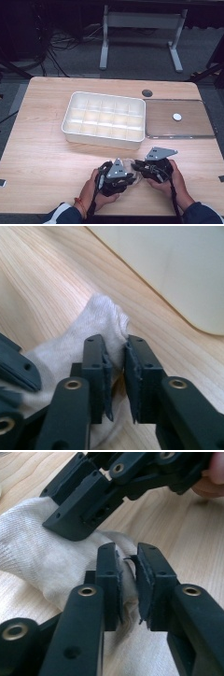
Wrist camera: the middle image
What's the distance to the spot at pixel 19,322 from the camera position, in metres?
0.153 metres.
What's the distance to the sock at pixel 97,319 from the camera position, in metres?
0.095 metres.
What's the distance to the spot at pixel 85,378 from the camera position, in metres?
0.065 metres.
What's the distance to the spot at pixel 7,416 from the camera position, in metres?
0.053 metres.
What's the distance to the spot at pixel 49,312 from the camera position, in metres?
0.158 metres.
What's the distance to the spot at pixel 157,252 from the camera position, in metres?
0.139 metres.
